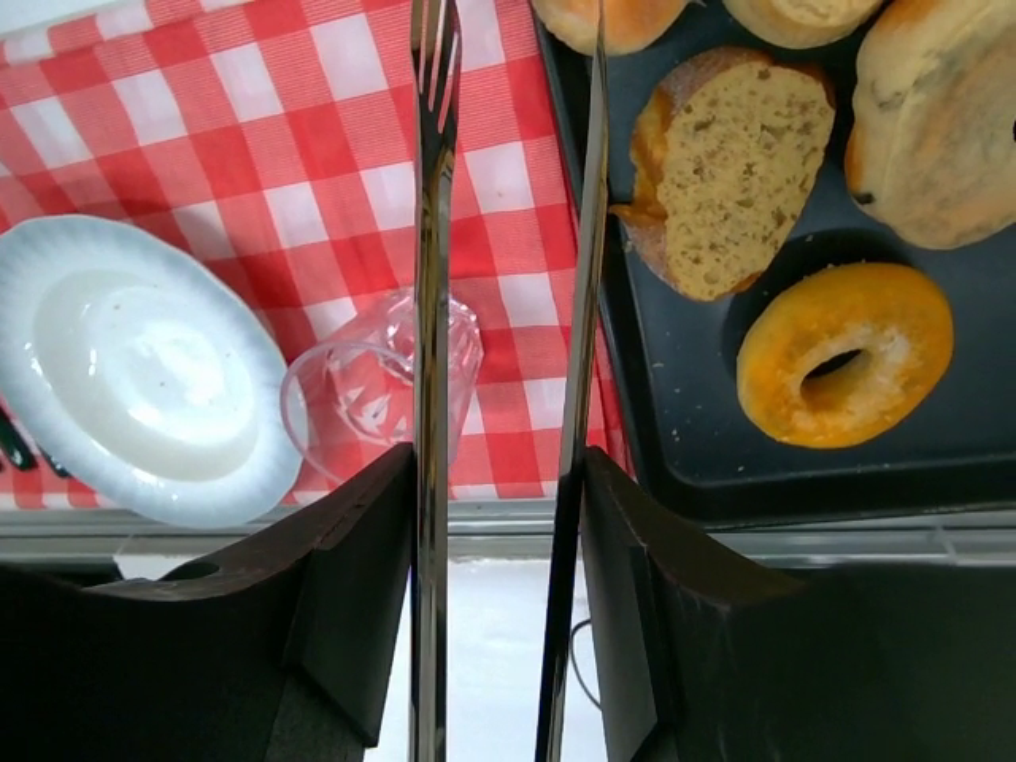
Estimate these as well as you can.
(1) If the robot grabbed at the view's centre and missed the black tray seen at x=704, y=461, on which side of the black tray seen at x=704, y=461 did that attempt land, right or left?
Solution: left
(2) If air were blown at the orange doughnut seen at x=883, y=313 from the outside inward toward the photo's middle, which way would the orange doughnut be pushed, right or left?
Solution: left
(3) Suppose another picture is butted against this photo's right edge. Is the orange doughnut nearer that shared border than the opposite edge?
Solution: yes
